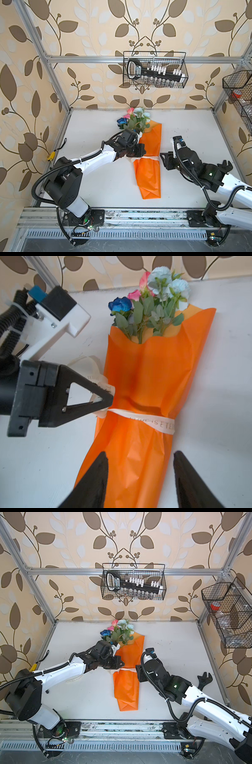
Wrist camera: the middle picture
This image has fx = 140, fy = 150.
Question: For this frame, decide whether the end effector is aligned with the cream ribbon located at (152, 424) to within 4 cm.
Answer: No

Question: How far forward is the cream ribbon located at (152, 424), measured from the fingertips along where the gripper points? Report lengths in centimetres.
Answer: 12.5 cm

